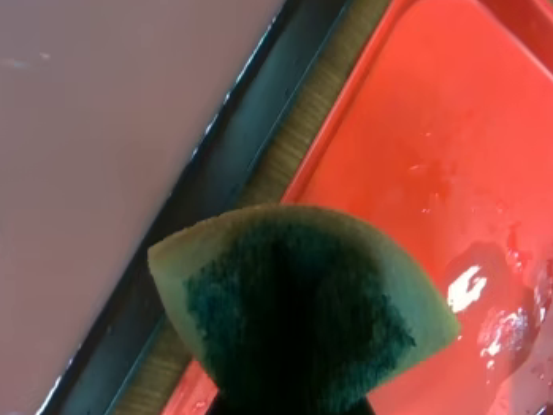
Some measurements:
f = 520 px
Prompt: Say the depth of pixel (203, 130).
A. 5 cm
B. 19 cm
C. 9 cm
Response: B.

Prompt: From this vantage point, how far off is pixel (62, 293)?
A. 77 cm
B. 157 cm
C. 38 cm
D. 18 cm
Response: D.

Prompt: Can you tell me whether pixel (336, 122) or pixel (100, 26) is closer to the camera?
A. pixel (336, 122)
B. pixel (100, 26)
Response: B.

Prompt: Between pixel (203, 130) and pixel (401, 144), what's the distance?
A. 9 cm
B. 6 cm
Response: A.

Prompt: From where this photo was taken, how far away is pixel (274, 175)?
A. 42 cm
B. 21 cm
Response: B.

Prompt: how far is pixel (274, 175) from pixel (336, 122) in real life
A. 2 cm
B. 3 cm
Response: B.

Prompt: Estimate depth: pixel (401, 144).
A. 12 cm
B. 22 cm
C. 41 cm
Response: B.

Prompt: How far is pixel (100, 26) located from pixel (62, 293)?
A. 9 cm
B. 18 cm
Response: A.

